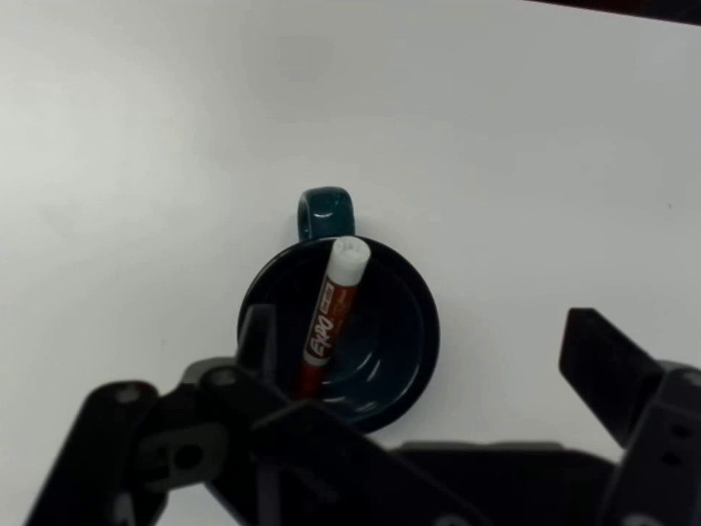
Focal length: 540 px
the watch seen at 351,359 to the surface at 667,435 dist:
not in this picture
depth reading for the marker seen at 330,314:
11.2 inches
